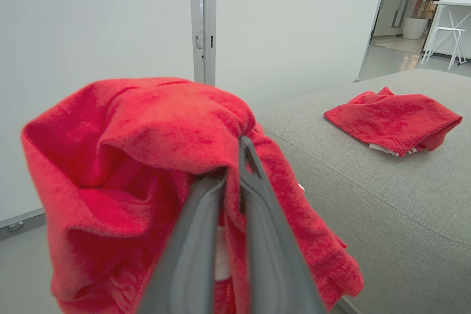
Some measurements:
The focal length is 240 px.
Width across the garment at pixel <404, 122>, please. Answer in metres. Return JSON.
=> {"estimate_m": 0.106}
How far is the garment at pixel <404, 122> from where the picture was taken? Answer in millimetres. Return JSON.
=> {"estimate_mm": 421}
